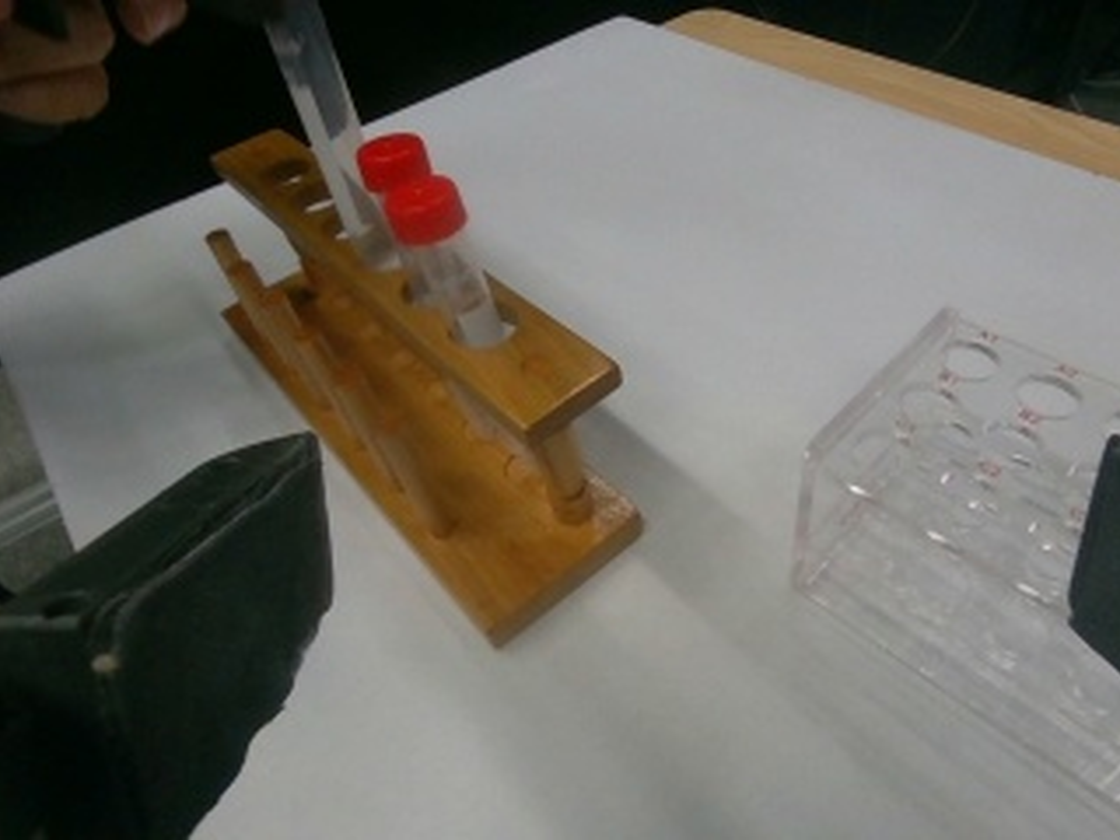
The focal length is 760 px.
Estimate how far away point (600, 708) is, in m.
0.239
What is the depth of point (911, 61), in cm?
143.2
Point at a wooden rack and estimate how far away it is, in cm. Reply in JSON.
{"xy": [439, 414], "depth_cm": 31.3}
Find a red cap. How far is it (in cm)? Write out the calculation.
Position in the image: (425, 211)
Edge pixels: (393, 223), (461, 196)
Size in pixels = sqrt((461 - 393)^2 + (223 - 196)^2) = 73 px
Actual size: about 2.0 cm
Depth = focal length * actual size / size in pixels = 760 * 2.0 / 73 = 20.8 cm
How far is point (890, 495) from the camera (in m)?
0.199
